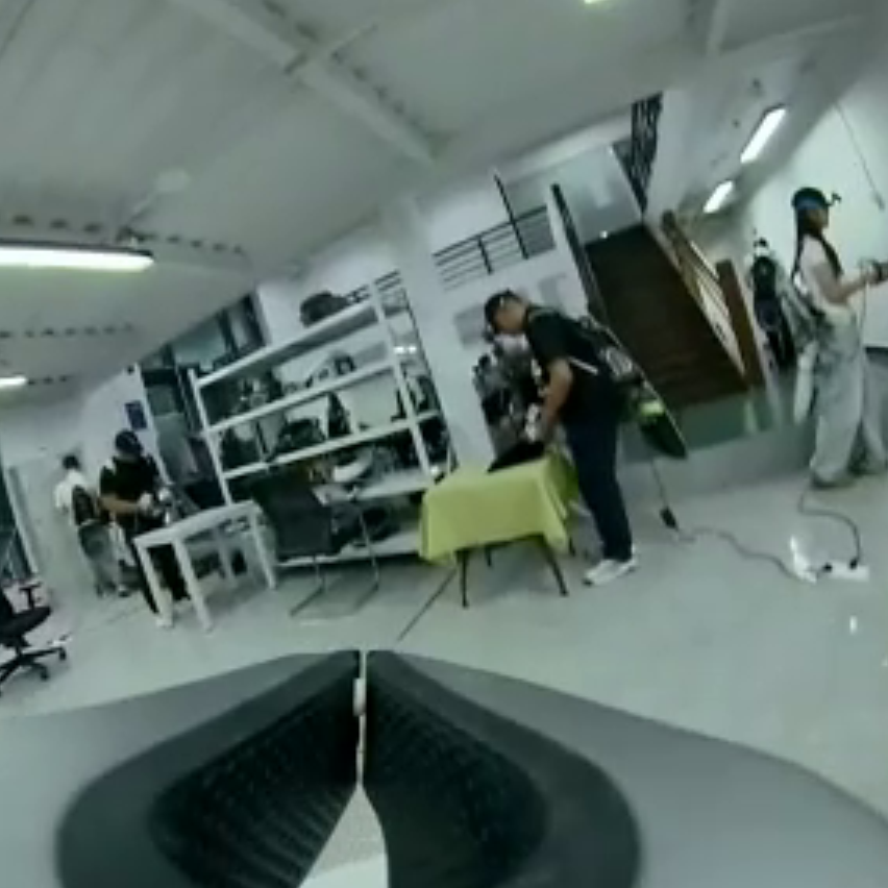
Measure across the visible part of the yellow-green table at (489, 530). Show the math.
Actual span ~ 43.1 cm
Edges: (421, 540), (573, 520)
Span in pixels = sqrt((573 - 421)**2 + (540 - 520)**2) = 153 px
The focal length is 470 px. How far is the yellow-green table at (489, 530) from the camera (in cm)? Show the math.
Depth = focal length * actual span / span in pixels = 470 * 43.1 / 153 = 132.4 cm
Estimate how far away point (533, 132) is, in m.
1.51
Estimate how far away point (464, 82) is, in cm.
134.6
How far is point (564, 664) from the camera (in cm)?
94.8
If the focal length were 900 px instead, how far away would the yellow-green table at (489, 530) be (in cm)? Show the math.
Depth = focal length * actual span / span in pixels = 900 * 43.1 / 153 = 253.5 cm
